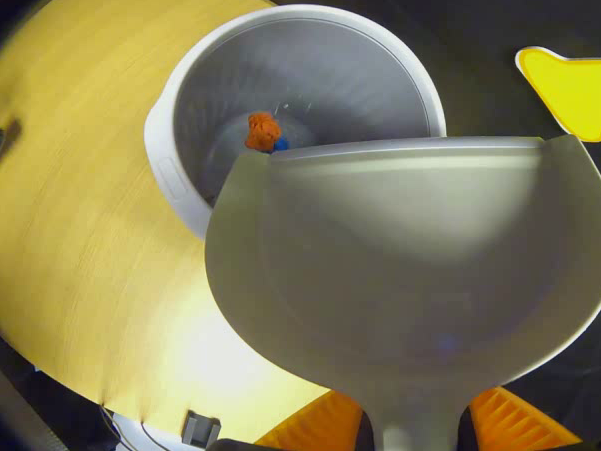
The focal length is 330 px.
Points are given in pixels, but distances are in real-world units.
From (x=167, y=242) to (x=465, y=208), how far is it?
1.196 ft

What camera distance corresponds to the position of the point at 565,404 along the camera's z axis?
1.150ft

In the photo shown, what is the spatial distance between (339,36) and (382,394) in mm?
297

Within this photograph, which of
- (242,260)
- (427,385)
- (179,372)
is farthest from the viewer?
(179,372)

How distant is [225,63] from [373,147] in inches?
6.23

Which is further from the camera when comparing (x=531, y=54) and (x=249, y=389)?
(x=249, y=389)

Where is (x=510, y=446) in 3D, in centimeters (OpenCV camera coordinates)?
(5.5, 7.8, 5.9)

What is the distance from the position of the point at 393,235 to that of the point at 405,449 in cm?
12.2

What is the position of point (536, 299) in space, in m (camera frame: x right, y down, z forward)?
(0.111, 0.042, 0.120)

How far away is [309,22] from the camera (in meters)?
0.222

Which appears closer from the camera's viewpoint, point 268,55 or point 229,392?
point 268,55

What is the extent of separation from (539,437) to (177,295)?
416 millimetres

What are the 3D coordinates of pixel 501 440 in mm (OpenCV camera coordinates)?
(55, 79, 64)

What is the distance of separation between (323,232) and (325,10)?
0.208 meters

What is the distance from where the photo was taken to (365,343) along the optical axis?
0.482 feet

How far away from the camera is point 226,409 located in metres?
0.395

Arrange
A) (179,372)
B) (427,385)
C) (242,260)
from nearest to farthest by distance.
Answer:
1. (427,385)
2. (242,260)
3. (179,372)

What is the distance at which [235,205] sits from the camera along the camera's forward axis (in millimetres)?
178

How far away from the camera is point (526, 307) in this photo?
0.397 ft

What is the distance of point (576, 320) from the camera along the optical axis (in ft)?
0.283

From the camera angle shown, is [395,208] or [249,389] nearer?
[395,208]

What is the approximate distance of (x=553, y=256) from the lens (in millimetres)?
123

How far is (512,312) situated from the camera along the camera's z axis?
124 mm
